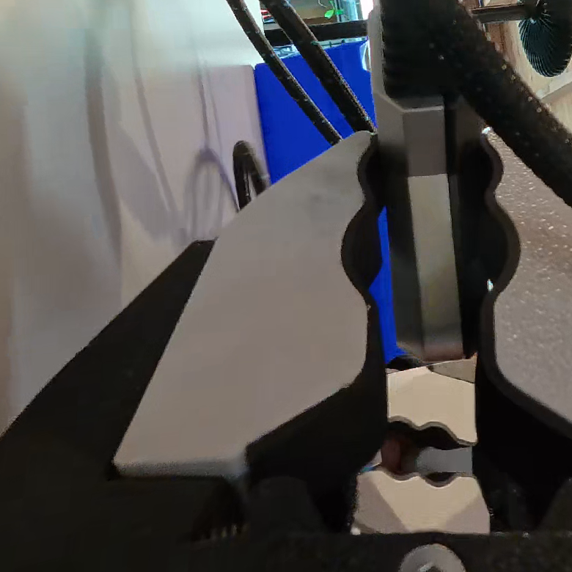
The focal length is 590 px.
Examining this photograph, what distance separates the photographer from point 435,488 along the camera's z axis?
0.248 metres

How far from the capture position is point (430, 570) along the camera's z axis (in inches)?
2.18

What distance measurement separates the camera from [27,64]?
112 millimetres

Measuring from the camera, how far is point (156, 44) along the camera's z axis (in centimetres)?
20.2

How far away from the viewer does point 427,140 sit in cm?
10.0

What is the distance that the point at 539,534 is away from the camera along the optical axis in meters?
0.053

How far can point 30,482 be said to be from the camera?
74 millimetres
